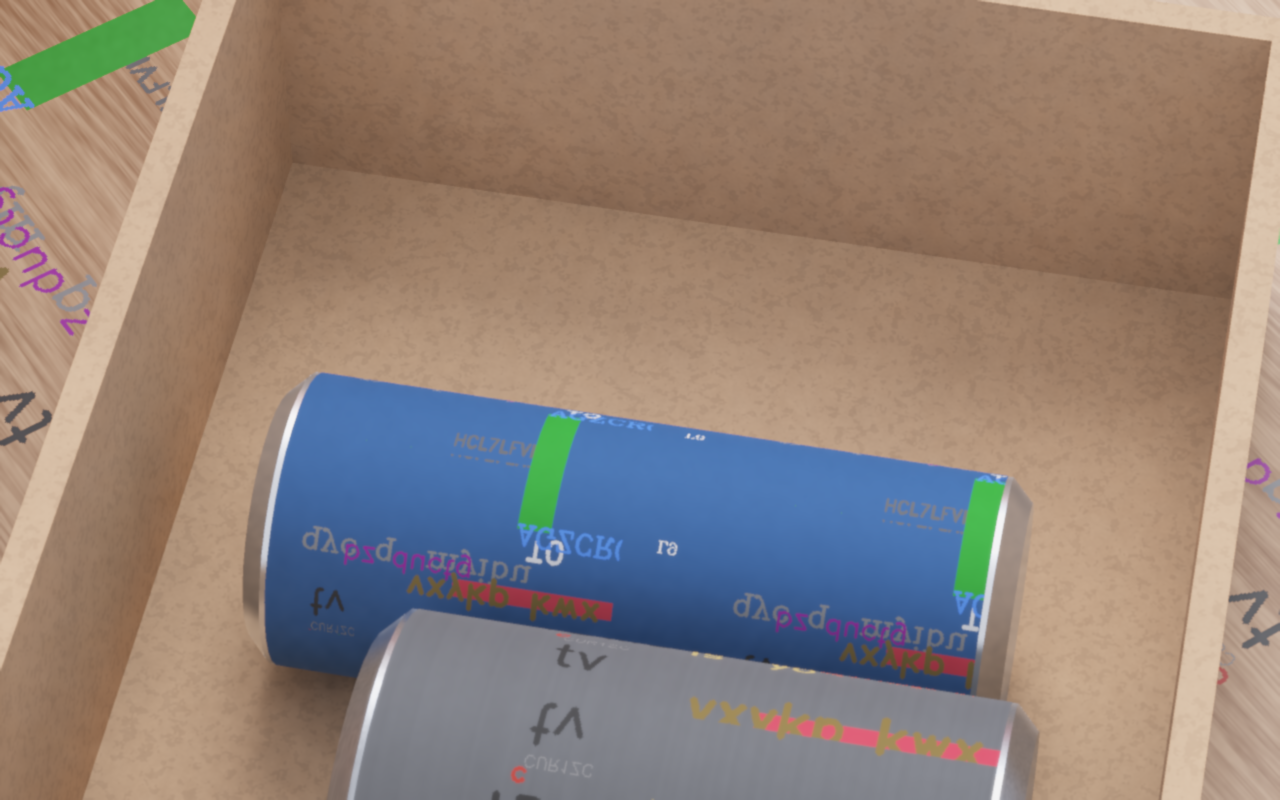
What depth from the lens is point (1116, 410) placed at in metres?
0.861

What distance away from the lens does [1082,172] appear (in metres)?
0.860

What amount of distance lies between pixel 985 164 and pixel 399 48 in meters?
0.115

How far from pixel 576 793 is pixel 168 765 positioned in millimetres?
118

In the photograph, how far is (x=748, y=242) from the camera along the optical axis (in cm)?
88.9

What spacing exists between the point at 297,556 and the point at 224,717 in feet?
0.151

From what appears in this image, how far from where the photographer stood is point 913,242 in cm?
88.4

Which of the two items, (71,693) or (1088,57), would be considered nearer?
(71,693)

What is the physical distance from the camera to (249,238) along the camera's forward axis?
0.872 m

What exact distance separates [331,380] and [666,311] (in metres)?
0.096

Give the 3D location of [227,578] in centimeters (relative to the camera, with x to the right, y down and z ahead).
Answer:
(-7.6, 3.3, 83.5)

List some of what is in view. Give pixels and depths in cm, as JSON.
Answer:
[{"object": "can", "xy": [624, 538], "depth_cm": 77.8}]

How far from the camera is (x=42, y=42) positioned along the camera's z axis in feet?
3.042

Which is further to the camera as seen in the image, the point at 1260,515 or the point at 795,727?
the point at 1260,515

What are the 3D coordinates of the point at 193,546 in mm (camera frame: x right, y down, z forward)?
(-83, 27, 840)

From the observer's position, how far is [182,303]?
82.4cm

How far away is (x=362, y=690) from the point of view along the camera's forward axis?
731 millimetres

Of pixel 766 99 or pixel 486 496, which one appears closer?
pixel 486 496
